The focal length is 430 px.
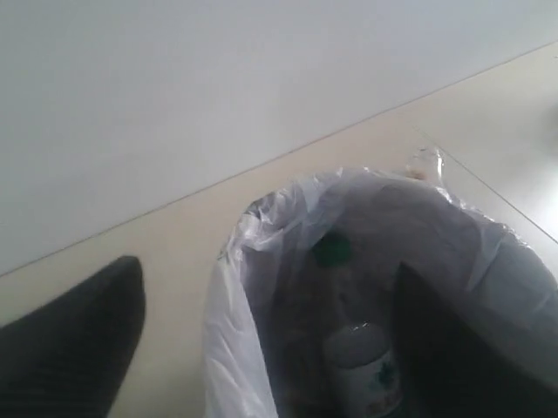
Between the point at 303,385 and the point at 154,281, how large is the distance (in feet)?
0.677

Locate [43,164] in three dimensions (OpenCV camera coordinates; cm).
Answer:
(-21.3, -2.3, 39.4)

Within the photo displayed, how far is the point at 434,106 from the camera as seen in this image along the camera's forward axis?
0.843 m

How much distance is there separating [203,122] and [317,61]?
0.163 m

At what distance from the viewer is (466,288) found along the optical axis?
35.6 centimetres

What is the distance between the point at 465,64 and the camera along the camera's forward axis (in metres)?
0.824

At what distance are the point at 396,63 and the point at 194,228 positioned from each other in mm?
391

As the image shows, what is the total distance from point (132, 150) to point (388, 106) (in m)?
0.471

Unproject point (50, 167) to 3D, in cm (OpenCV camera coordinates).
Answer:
(-21.1, -2.0, 40.3)

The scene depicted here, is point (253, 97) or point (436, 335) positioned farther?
point (253, 97)

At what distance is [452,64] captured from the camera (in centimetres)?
78.8

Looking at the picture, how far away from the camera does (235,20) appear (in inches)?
16.16

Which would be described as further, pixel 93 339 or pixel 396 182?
pixel 396 182

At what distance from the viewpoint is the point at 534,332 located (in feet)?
1.029

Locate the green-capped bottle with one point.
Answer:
[366, 379]

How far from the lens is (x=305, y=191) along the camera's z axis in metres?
0.340

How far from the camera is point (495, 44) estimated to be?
839mm

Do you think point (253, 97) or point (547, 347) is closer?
point (547, 347)
